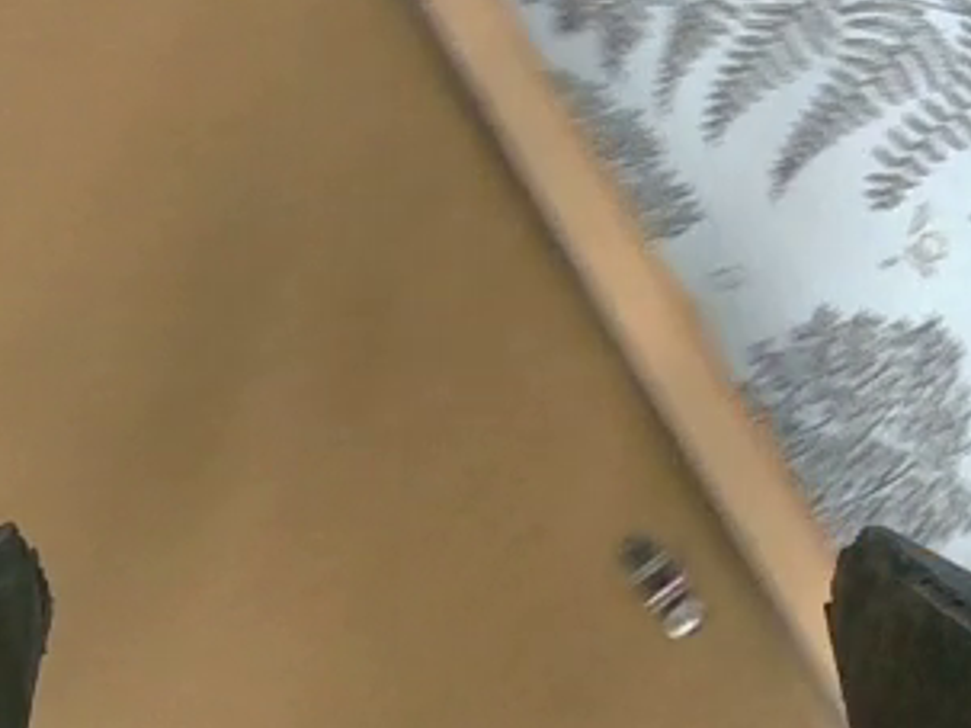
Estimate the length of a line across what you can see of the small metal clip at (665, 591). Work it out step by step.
Real size: about 2.4 cm
Endpoints: (630, 536), (693, 633)
Size in the image = sqrt((693 - 630)^2 + (633 - 536)^2) = 116 px
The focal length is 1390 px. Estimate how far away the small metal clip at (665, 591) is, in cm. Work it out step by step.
Distance = focal length * real size / size in the image = 1390 * 2.4 / 116 = 28.8 cm
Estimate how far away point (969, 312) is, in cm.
29.6
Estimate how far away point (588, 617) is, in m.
0.29
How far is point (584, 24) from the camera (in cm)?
30.8
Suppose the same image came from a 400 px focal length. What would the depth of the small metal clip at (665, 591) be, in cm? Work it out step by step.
Distance = focal length * real size / size in the image = 400 * 2.4 / 116 = 8.3 cm
